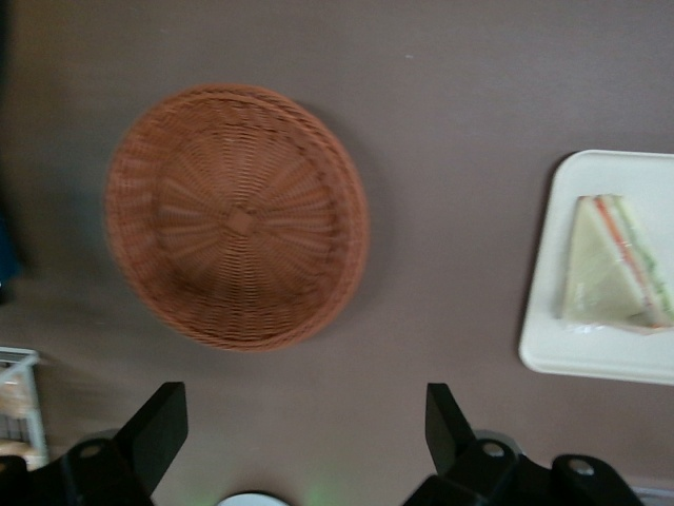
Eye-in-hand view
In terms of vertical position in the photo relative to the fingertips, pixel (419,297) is further up.
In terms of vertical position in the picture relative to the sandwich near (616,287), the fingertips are further down.
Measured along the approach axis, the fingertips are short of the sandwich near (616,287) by 29.5 centimeters.
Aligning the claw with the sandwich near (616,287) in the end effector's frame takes 32.9 centimeters to the right and 3.0 centimeters down.
